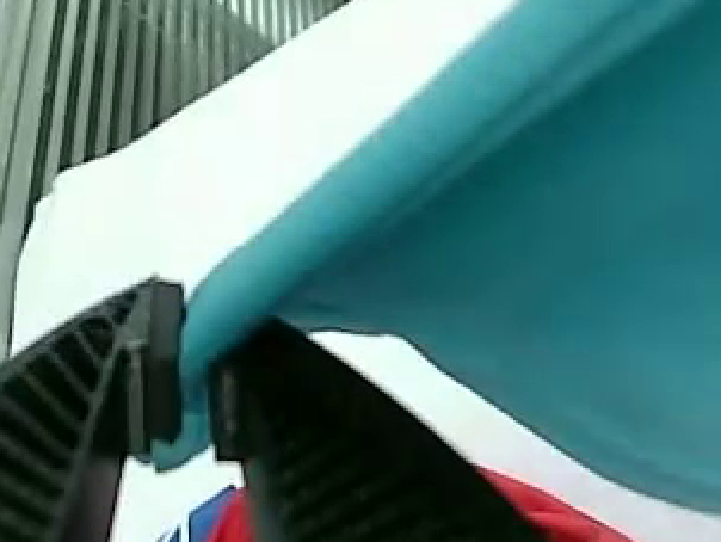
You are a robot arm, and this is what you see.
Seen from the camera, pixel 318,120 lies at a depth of 585 mm.
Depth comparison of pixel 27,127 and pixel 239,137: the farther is pixel 27,127.
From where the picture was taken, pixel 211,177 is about 625 mm away.
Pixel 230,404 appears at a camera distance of 119 mm.
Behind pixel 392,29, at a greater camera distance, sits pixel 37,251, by 131 mm.
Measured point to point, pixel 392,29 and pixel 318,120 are 63 mm apart.
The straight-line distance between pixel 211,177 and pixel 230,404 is 516 mm.
